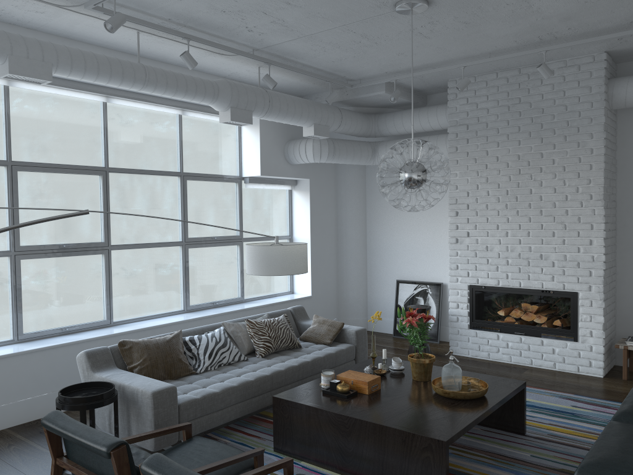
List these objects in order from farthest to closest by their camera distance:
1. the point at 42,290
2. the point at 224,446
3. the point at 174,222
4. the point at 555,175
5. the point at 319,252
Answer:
the point at 174,222 → the point at 42,290 → the point at 319,252 → the point at 555,175 → the point at 224,446

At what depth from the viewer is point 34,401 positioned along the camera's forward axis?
4.54 m

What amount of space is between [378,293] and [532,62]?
3.61m

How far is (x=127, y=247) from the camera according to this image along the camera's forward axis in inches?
220

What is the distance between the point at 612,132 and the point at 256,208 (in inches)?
897

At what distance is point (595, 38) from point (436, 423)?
3.63m

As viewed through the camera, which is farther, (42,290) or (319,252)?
(42,290)

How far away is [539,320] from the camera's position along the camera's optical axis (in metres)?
5.85

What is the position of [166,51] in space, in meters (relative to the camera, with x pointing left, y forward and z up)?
(1.40, 5.14, 1.75)

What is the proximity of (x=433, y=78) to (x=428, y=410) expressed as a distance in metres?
4.14

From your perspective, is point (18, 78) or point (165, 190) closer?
point (18, 78)

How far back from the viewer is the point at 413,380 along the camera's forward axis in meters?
4.14

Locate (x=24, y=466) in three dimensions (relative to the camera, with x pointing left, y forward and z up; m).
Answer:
(1.97, 3.69, -1.54)

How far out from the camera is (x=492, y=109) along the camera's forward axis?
606 centimetres

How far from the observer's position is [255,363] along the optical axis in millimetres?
4738

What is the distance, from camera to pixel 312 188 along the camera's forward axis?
740 centimetres

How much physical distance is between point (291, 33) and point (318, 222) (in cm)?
322

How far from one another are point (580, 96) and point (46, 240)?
18.1 m

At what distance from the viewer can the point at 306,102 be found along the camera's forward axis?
6.14 metres

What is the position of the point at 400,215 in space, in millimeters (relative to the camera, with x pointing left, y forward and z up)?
(-1156, 7511, 301)

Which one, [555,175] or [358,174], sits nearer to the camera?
[555,175]

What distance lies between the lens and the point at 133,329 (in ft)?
17.3

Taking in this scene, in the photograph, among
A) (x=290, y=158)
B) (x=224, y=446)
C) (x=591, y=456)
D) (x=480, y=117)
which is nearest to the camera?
(x=591, y=456)
